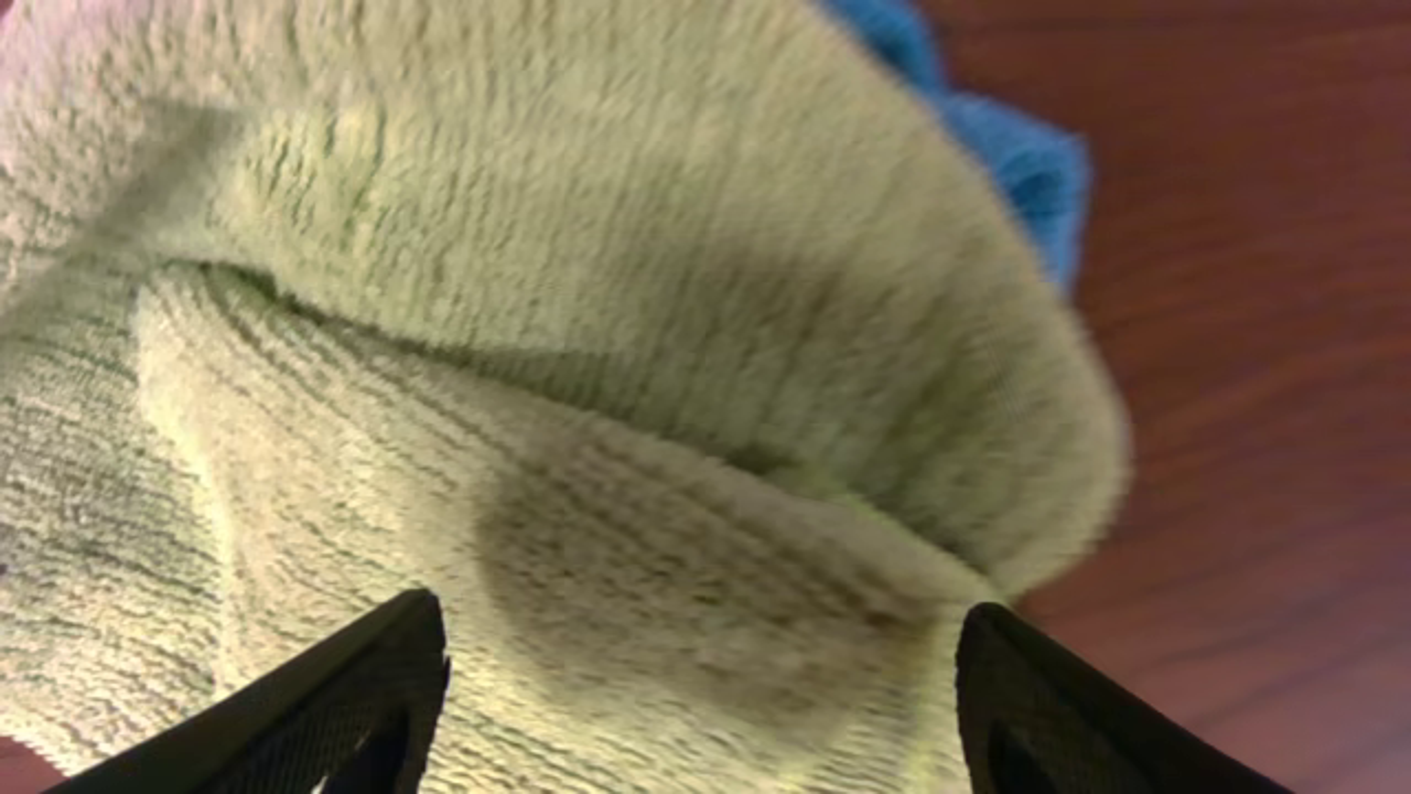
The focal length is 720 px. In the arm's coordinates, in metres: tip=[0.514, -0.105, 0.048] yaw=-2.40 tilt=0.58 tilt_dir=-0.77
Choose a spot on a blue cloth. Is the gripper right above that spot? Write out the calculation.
Blue cloth: at (1030, 155)
Going straight down, the gripper lands at: (709, 601)
Gap right in the picture ≈ 0.055 m
Gap up in the picture ≈ 0.080 m
Picture right, in the arm's axes = (cos(yaw), sin(yaw)) = (cos(-2.40), sin(-2.40)) = (-0.737, -0.675)
Picture up, in the arm's axes = (-sin(yaw), cos(yaw)) = (0.675, -0.737)
Move = gap right × picture right + gap up × picture up = 0.055 × (-0.737, -0.675) + 0.080 × (0.675, -0.737) = (0.013, -0.096) m
New position = tip + move = (0.514, -0.105) + (0.013, -0.096) = (0.527, -0.201) m
Distance to move = √(0.013² + (-0.096)²) = 0.097 m
Lined up (within 0.02 m)? 0.097 ≥ 0.02, so no
